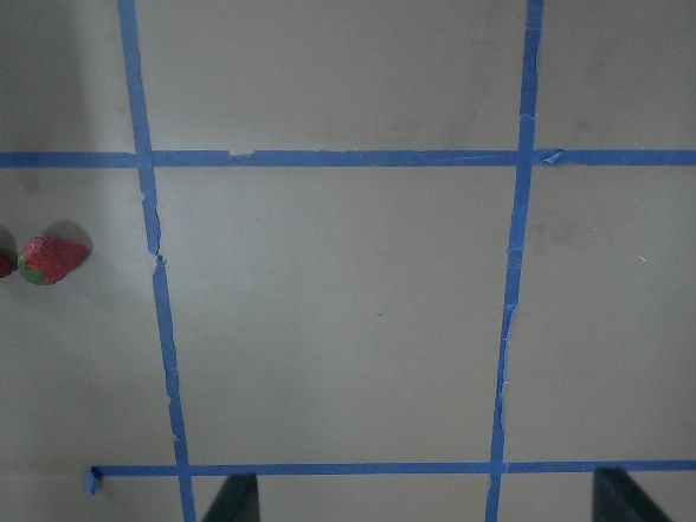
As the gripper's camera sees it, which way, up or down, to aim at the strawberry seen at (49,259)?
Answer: Up.
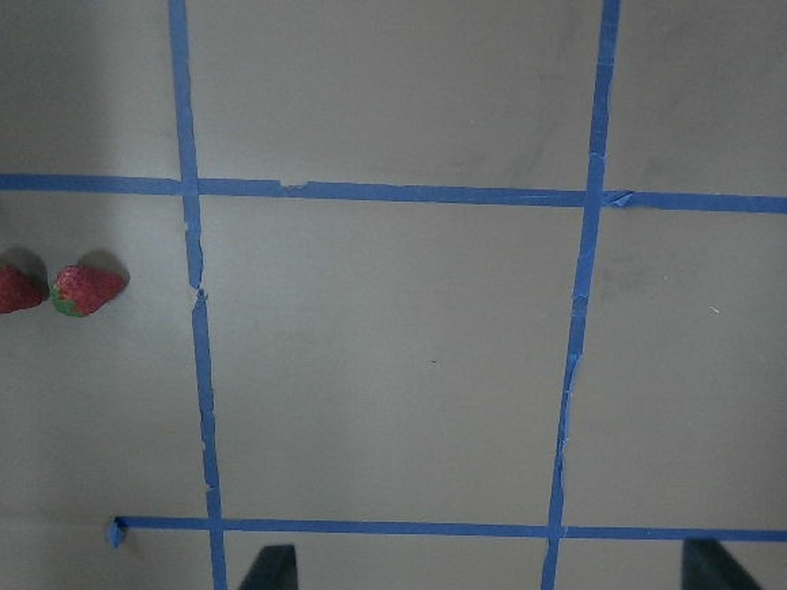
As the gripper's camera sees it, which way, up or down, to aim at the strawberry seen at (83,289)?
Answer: Up.
